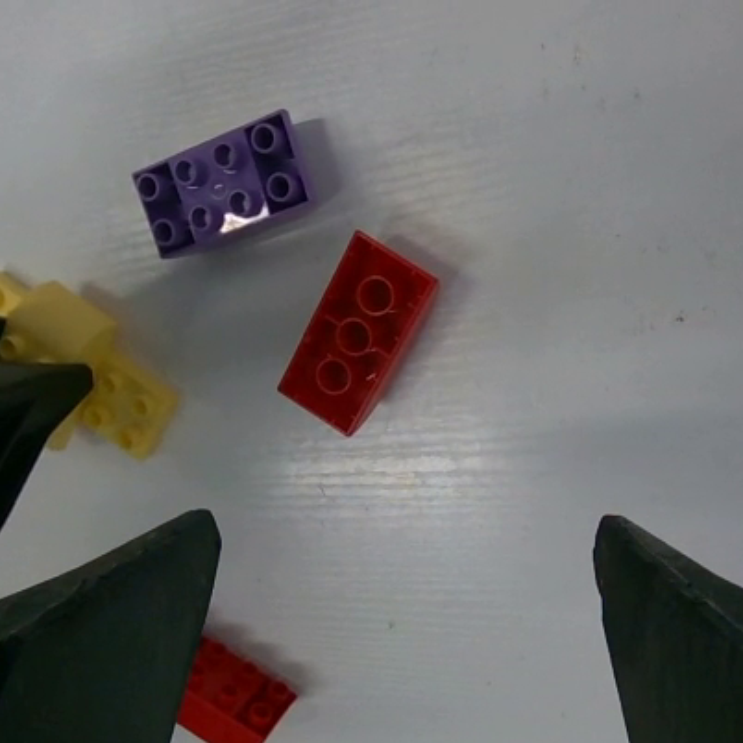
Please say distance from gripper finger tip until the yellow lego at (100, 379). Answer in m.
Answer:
0.184
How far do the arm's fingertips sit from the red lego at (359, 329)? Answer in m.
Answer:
0.118
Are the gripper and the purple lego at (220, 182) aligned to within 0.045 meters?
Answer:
No
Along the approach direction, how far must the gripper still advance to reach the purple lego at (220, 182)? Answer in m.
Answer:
0.145
